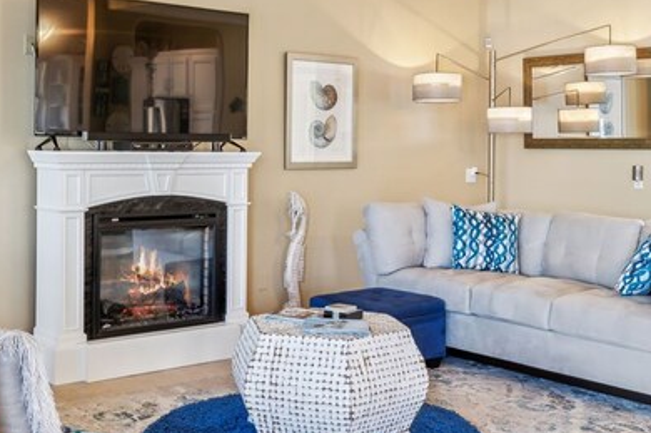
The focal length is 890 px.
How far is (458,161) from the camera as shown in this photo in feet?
23.5

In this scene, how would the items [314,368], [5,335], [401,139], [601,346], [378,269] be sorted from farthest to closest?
[401,139], [378,269], [601,346], [314,368], [5,335]

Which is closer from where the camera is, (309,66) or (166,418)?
(166,418)

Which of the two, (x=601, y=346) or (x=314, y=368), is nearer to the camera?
(x=314, y=368)

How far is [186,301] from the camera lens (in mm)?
5310

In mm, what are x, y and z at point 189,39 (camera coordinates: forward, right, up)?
(5182, -799, 1039)

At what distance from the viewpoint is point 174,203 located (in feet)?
16.8

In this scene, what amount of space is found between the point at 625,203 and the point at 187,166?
326 cm

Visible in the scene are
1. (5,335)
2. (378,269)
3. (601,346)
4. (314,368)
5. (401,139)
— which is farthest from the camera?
(401,139)

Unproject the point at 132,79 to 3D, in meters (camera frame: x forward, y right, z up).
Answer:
(4.95, -1.08, 0.77)

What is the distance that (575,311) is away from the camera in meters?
4.58

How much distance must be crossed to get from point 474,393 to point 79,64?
8.90ft

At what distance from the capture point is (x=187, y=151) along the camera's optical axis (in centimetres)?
523

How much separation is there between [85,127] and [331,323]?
185cm

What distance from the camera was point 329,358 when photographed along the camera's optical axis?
141 inches

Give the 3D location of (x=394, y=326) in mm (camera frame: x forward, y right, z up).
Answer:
(3991, 309, -489)

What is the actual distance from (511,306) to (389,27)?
259 centimetres

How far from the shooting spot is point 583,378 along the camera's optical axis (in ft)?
15.0

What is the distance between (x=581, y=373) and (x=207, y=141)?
2.48m

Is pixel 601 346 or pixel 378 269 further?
pixel 378 269

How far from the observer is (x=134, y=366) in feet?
16.5

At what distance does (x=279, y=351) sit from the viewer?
12.0 feet

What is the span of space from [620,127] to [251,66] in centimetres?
273
